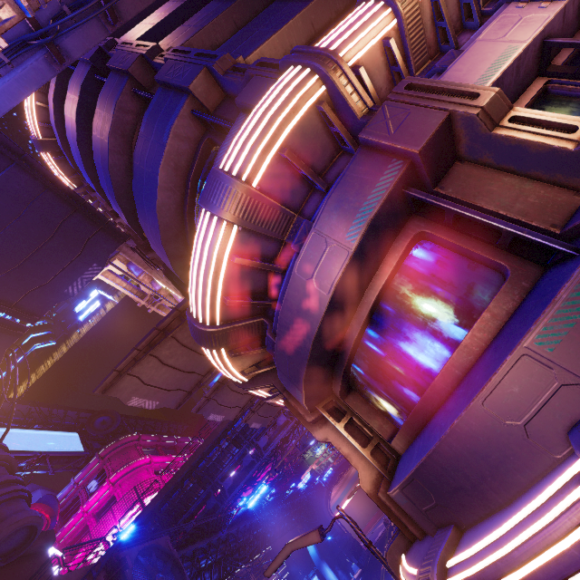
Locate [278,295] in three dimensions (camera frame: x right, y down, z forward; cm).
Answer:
(-19, 10, 476)

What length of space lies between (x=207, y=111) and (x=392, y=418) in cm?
659

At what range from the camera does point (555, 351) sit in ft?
7.25

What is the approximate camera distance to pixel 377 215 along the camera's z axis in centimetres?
314

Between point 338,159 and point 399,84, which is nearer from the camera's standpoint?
point 399,84

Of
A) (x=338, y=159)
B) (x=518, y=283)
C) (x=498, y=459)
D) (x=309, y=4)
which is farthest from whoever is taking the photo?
(x=309, y=4)

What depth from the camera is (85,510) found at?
41.6 metres

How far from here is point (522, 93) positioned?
3910 millimetres

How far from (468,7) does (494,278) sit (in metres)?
4.89

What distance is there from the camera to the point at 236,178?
12.7 ft

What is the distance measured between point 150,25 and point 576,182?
12344 mm

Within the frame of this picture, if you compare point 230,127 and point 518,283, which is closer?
point 518,283

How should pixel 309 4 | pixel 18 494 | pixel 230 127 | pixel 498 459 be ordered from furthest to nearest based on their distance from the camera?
1. pixel 18 494
2. pixel 309 4
3. pixel 230 127
4. pixel 498 459

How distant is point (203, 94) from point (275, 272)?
3.85 metres

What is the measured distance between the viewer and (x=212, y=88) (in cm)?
561

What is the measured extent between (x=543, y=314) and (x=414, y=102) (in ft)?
7.96

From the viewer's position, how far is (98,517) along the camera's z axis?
41.7 metres

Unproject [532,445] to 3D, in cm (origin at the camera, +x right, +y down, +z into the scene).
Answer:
(193, 124, 231)

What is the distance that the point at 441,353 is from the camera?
3365mm

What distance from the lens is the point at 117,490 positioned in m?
42.2

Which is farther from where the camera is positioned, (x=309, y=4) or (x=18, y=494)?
(x=18, y=494)

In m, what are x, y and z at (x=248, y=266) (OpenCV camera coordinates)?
(-0.64, -0.36, 4.50)

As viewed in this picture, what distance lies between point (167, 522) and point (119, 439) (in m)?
23.6
